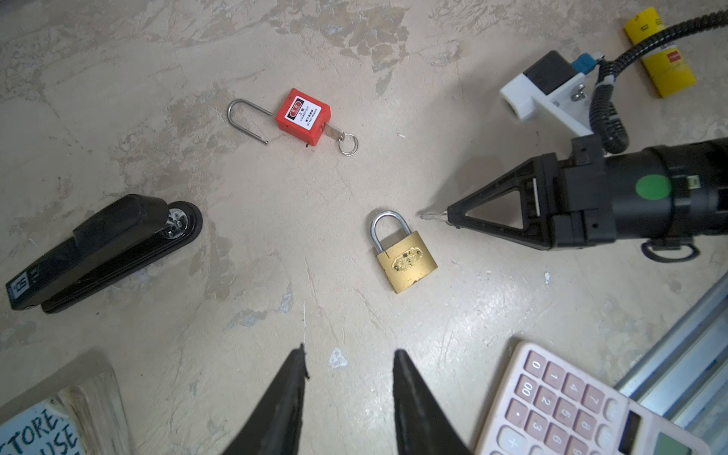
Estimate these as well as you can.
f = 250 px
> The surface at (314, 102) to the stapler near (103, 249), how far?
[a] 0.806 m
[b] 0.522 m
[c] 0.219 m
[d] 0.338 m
c
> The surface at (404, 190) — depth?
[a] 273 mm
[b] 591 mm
a
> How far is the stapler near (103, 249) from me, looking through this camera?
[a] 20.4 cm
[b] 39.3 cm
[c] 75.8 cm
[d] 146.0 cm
a
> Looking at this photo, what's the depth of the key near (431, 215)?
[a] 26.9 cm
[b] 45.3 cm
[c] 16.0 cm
a
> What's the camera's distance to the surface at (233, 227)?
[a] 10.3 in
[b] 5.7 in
a
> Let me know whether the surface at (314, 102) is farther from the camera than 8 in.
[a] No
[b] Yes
b
